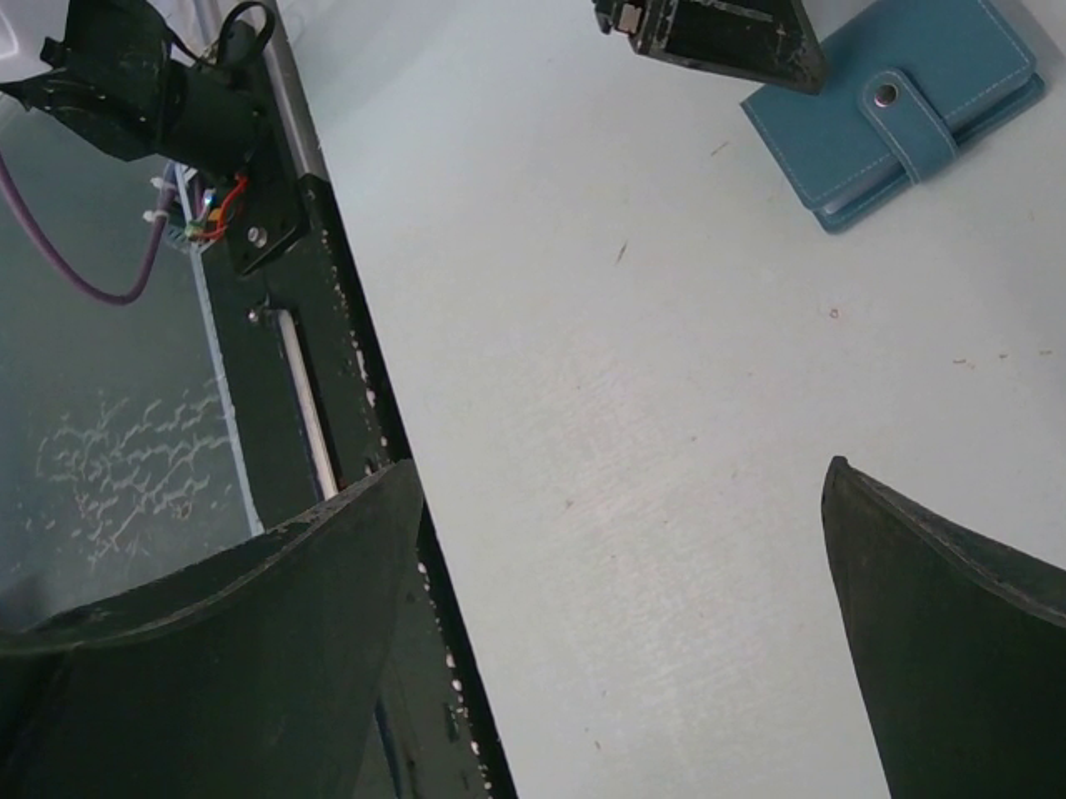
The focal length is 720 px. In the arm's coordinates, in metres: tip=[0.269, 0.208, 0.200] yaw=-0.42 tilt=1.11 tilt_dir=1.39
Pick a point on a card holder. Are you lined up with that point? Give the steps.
Card holder: pixel (935, 79)
Where the gripper would land if it went straight down: (807, 501)
Offset right in the picture: about 0.066 m
Offset up in the picture: about 0.172 m
Picture right, in the arm's axes = (cos(yaw), sin(yaw)) = (cos(-0.42), sin(-0.42)) = (0.913, -0.408)
Picture up, in the arm's axes = (-sin(yaw), cos(yaw)) = (0.408, 0.913)
Move = offset right * picture right + offset up * picture up = 0.066 * (0.913, -0.408) + 0.172 * (0.408, 0.913) = (0.130, 0.130) m
Goal = tip + move = (0.269, 0.208) + (0.130, 0.130) = (0.399, 0.338) m
Length of the move = sqrt(0.130^2 + 0.130^2) = 0.184 m
Lined up (within 0.02 m)? 0.184 >= 0.02, so no
